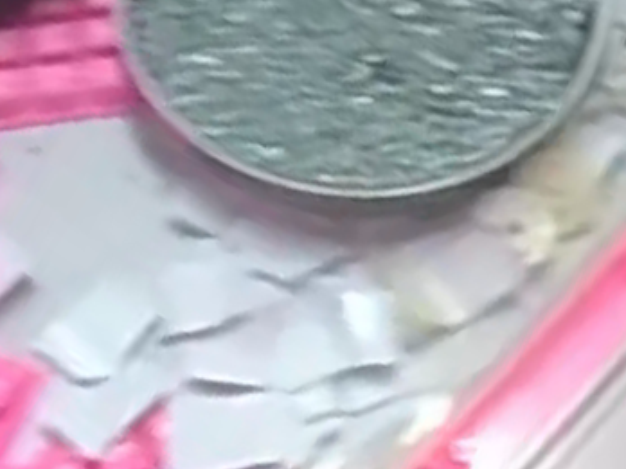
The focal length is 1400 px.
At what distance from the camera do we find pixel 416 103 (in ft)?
1.300

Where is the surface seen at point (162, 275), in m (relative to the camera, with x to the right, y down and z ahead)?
(-0.040, 0.011, 0.378)

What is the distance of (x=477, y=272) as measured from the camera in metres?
0.373

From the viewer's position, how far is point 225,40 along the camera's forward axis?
403 mm

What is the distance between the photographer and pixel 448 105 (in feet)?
1.297

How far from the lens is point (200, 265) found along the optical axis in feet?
1.243

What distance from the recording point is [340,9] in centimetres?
40.7

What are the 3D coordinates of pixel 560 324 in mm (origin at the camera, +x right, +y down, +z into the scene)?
(60, 22, 337)

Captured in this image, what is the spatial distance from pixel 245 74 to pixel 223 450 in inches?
4.35

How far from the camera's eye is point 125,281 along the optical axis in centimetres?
37.9

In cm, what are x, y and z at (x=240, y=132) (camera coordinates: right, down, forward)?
(-2.0, -2.9, 38.9)

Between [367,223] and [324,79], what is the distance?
0.154 ft

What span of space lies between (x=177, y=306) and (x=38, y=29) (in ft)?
0.313

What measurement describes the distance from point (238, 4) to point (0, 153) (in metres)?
0.080

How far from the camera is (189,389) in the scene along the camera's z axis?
359 millimetres

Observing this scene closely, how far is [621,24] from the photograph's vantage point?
40.8 centimetres

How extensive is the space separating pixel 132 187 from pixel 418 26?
0.310ft

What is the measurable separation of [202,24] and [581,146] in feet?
0.375
